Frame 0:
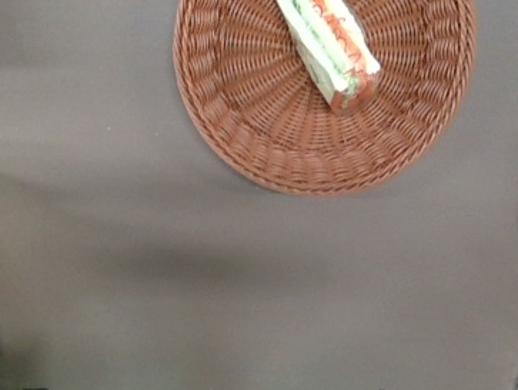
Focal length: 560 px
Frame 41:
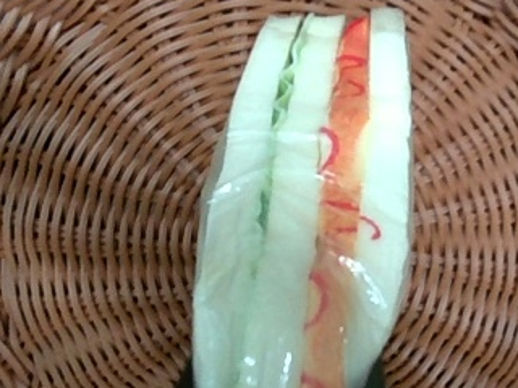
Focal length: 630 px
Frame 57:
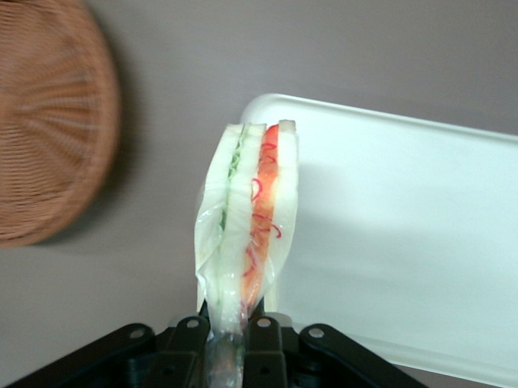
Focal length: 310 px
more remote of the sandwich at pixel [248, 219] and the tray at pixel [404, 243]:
the tray
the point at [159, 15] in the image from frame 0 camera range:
591 millimeters
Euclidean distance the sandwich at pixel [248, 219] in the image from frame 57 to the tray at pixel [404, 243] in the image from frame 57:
259 millimeters
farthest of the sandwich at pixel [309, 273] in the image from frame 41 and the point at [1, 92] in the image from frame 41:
the point at [1, 92] in the image from frame 41
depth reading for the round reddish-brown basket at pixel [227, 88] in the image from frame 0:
595 millimeters
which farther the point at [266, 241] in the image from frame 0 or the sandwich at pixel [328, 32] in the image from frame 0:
the point at [266, 241] in the image from frame 0
